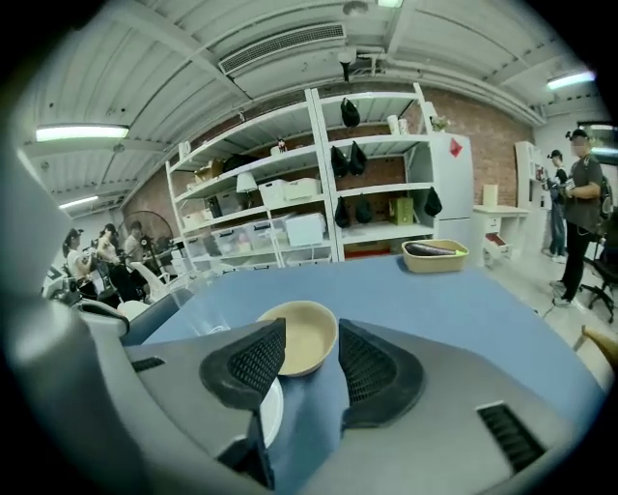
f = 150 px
**How far into the scene is the spot located at x=301, y=332, counting from the camera? Reply in plain English.**
I'd say 0.21 meters.

**Tell me which of the spot at pixel x=382, y=229 and the spot at pixel x=376, y=165 is more distant from the lens. Reply in plain English.**
The spot at pixel x=376, y=165.

**Estimate how far from the lens the spot at pixel x=423, y=218 is. Reply in plain English.**
Around 1.29 meters.

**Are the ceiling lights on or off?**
On

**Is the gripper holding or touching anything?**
The tan bowl sits between the gripper's jaws, but it's not clear whether they are touching it.

**How much distance separates the camera from the spot at pixel x=294, y=253? Reply in plain English.**
It's 1.47 meters away.

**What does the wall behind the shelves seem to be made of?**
It seems to be made of brick.

